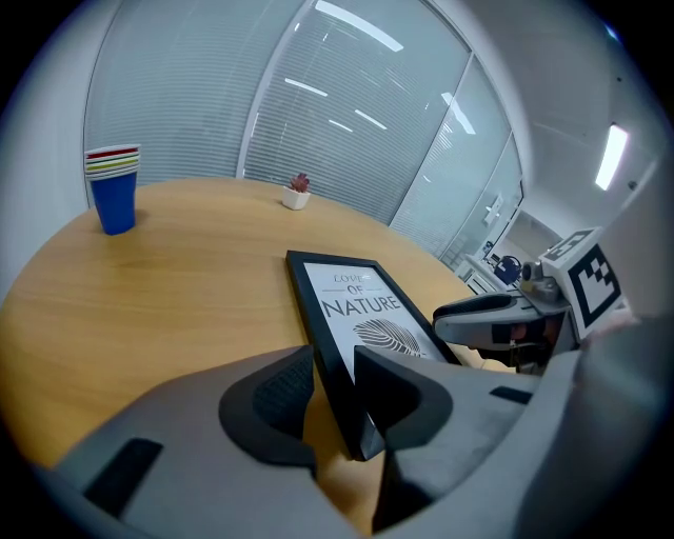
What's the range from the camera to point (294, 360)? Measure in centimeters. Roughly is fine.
roughly 7 centimeters
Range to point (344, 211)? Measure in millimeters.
roughly 590 millimeters
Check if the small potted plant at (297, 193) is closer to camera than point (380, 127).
yes
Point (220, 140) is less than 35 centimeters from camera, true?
no
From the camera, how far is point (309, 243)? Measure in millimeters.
roughly 254 millimeters
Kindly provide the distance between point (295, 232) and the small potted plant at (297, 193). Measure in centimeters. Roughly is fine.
roughly 13 centimeters
